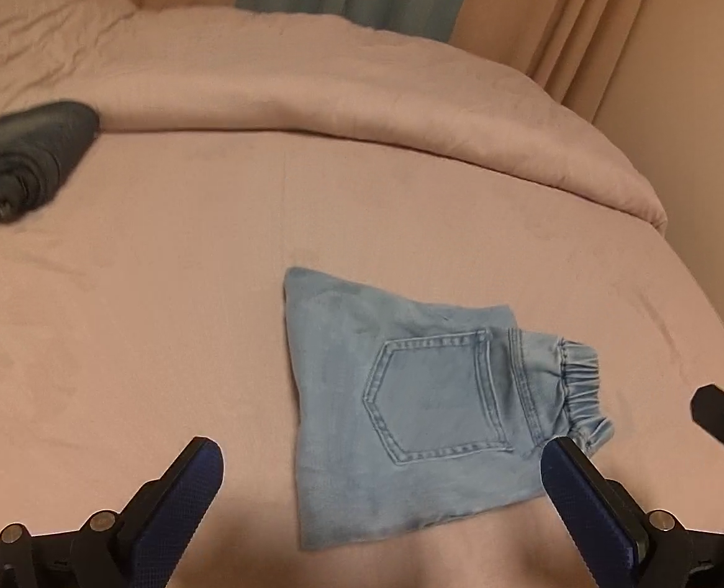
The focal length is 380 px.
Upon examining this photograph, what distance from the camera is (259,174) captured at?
1.397 feet

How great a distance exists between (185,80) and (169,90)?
2.9 cm

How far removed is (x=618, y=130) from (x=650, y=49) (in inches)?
15.55

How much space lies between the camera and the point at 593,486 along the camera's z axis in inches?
3.18

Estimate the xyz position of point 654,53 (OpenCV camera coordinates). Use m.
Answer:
(1.053, -0.948, 0.884)

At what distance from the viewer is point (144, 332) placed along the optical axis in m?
0.26

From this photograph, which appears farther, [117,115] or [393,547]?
[117,115]

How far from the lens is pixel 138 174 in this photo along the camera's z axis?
39.3 centimetres

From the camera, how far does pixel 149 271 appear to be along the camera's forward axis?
0.978 feet

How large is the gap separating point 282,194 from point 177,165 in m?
0.15

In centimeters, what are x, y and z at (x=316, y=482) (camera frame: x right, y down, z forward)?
(-2.8, 10.8, 19.8)

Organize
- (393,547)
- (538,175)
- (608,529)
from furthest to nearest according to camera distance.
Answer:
(538,175)
(393,547)
(608,529)

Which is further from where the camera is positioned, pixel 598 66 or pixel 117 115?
pixel 598 66

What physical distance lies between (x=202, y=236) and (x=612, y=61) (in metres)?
1.60

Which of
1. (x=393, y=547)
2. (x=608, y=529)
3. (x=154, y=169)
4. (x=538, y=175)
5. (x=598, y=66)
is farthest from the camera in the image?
(x=598, y=66)

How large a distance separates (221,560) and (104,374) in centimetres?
15.4

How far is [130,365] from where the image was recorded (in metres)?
0.23

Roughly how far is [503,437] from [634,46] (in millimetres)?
1641

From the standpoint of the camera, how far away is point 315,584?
0.16 meters

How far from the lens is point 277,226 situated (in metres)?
0.36

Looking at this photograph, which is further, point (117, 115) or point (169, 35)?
point (169, 35)

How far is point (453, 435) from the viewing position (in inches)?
9.10

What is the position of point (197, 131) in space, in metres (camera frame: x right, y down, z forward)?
(-0.245, -0.242, 0.489)
